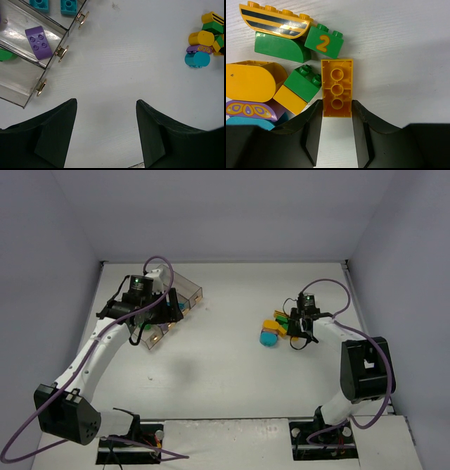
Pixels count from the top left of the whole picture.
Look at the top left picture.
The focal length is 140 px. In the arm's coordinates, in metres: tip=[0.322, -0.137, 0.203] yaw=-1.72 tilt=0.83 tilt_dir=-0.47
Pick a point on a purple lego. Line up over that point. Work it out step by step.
Purple lego: at (38, 42)
Spot straight below the gripper: (82, 85)
Gap right in the image ~ -0.086 m
Gap up in the image ~ 0.087 m
Image right, in the arm's axes = (cos(yaw), sin(yaw)) = (cos(-1.72), sin(-1.72)) = (-0.149, -0.989)
Image up, in the arm's axes = (-sin(yaw), cos(yaw)) = (0.989, -0.149)
Move = gap right * image right + gap up * image up = -0.086 * (-0.149, -0.989) + 0.087 * (0.989, -0.149) = (0.099, 0.072) m
Goal = tip + move = (0.322, -0.137) + (0.099, 0.072) = (0.421, -0.065) m
Distance to move = sqrt(0.099**2 + 0.072**2) = 0.122 m
Lined up to begin with (within 0.02 m)? 0.122 >= 0.02, so no
